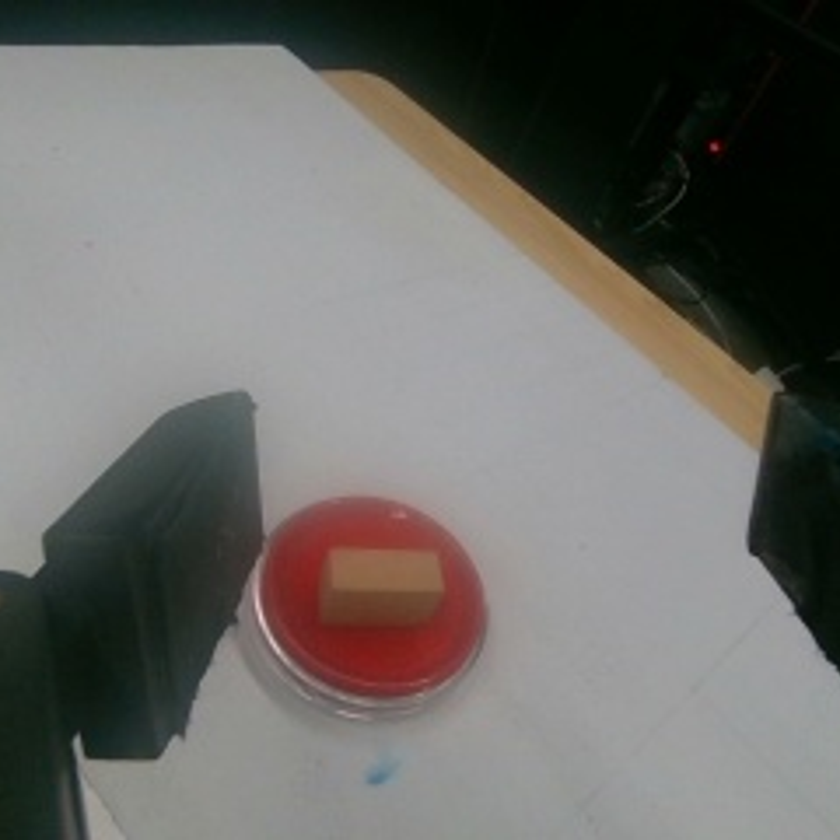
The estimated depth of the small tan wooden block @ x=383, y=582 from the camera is 230 mm.
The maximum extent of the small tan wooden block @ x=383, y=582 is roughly 36 mm.
